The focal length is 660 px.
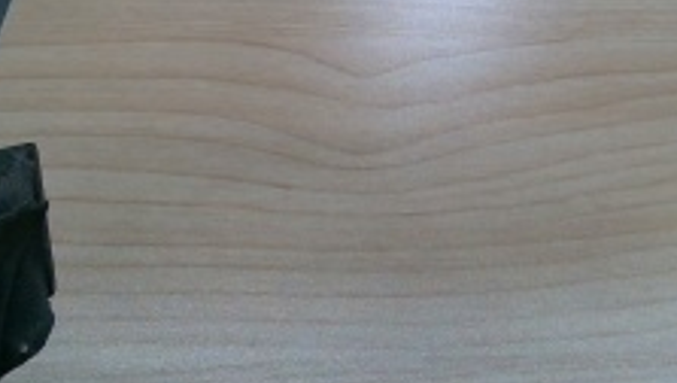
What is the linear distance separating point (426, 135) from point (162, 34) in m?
0.081

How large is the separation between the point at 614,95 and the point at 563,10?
0.039m

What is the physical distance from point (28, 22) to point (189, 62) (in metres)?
0.051

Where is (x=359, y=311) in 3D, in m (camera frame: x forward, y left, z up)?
(0.143, -0.004, -0.025)

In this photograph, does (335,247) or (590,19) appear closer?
(335,247)

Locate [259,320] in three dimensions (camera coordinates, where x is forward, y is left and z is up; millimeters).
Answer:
(139, 17, -27)

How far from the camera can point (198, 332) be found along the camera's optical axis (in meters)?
0.136

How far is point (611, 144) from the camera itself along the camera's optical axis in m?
0.181

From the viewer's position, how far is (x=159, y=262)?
5.68 inches

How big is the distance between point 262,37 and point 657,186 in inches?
4.50

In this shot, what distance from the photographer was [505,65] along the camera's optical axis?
19.5 cm

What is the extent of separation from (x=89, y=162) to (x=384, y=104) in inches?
3.08

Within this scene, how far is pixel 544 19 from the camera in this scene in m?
0.211

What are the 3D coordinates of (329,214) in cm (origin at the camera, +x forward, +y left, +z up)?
(15.7, 0.2, -0.5)

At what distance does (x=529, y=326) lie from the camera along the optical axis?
14.5 cm

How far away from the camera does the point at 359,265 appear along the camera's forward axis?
5.88 inches

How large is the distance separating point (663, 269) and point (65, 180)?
14.3 centimetres

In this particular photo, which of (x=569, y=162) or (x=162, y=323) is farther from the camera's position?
(x=569, y=162)

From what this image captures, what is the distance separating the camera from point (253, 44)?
0.189 meters

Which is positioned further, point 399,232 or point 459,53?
point 459,53

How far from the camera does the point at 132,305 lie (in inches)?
5.42
